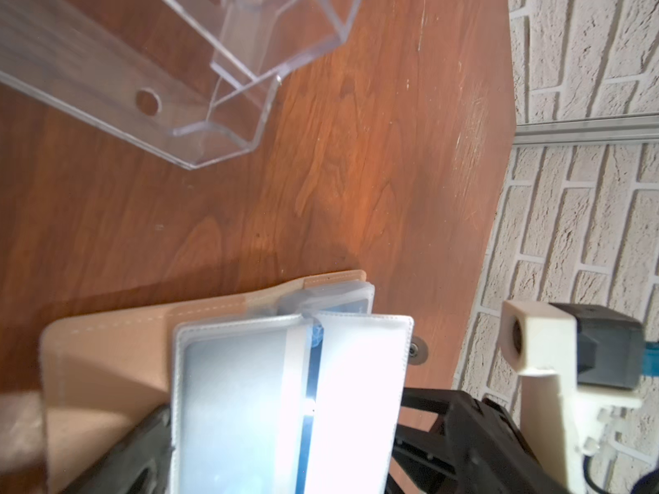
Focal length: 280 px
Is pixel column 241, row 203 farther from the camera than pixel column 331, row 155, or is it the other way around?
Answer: Pixel column 331, row 155.
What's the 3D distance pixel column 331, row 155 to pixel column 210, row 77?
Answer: Approx. 7.1 cm.
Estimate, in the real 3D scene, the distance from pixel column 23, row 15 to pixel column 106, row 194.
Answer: Approx. 3.8 cm.
